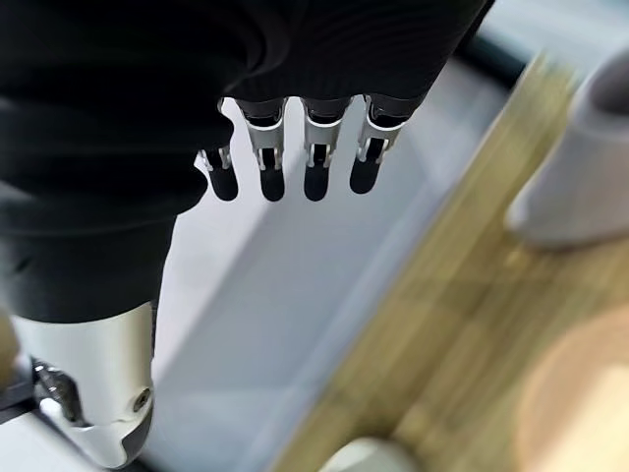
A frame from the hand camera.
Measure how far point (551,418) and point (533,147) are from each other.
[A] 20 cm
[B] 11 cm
A
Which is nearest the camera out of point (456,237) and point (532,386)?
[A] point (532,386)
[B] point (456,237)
A
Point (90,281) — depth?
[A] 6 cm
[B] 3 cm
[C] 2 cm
A
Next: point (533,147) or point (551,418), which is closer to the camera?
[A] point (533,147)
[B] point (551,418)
B
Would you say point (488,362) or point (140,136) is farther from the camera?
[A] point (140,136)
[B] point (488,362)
B
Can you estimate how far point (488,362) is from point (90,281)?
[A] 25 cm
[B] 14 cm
A
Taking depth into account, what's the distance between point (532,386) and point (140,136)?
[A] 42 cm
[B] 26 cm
B
